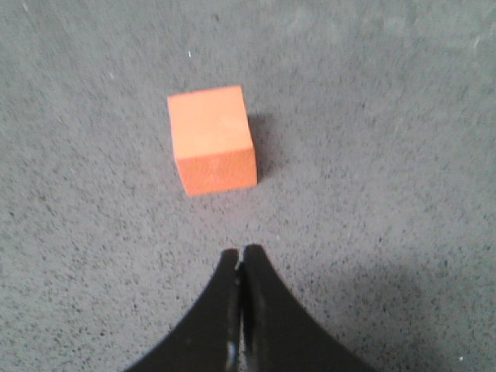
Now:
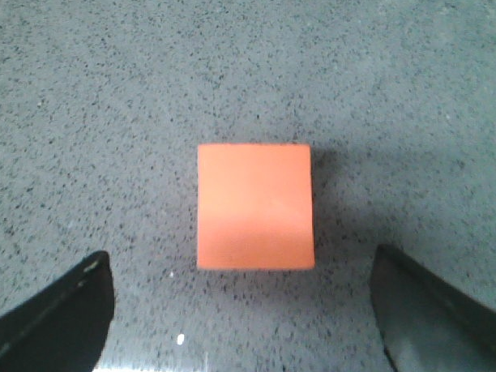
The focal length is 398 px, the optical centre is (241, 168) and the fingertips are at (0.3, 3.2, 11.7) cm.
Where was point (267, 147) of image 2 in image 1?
[213, 90]
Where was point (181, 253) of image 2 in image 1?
[170, 191]
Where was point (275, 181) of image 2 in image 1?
[221, 107]
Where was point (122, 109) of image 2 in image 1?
[117, 112]
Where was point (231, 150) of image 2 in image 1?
[189, 96]
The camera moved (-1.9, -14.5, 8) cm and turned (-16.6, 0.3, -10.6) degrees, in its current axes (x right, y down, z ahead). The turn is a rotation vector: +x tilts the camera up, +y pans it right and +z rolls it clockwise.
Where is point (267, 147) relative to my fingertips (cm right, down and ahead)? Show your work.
Same point in image 1: (213, 90)
Lens distortion: small
Without the rotation = (213, 90) rotated by (16.6, -0.3, 10.6) degrees = (236, -45)
Disparity in y = -45 - 147 = -192 px
Pixels from centre = -45 - 168 = -213 px
Depth = (focal length * move down - pixels from centre * move ahead) / disparity = (398 * (-14.5) - (-213) * 8) / (-192) = (-5771 - (-1704)) / (-192) = -4067 / (-192) = 21.2 cm
Right of the camera = (x - centre x) * depth / focal length = (267 - 241) * 21.2 / 398 = 1.4 cm
Down from the camera = (y - centre y) * depth / focal length = (147 - 168) * 21.2 / 398 = -1.1 cm
From the fingertips = (right, down, depth) - fingertips = (1.4, -1.1, 21.2) - (0.3, 3.2, 11.7) = (1.1, -4.3, 9.5) cm
Would the fingertips close on that exact spot? no
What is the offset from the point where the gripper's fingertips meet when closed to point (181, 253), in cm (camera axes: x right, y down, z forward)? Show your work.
Same point in image 1: (170, 191)
Lens distortion: small
Without the rotation = (170, 191) rotated by (16.6, -0.3, 10.6) degrees = (173, 60)
Disparity in y = 60 - 253 = -193 px
Pixels from centre = 60 - 168 = -108 px
Depth = (focal length * move down - pixels from centre * move ahead) / disparity = (398 * (-14.5) - (-108) * 8) / (-193) = (-5771 - (-864)) / (-193) = -4907 / (-193) = 25.4 cm
Right of the camera = (x - centre x) * depth / focal length = (181 - 241) * 25.4 / 398 = -3.8 cm
Down from the camera = (y - centre y) * depth / focal length = (253 - 168) * 25.4 / 398 = 5.4 cm
From the fingertips = (right, down, depth) - fingertips = (-3.8, 5.4, 25.4) - (0.3, 3.2, 11.7) = (-4.1, 2.2, 13.7) cm
Would the fingertips close on that exact spot? no
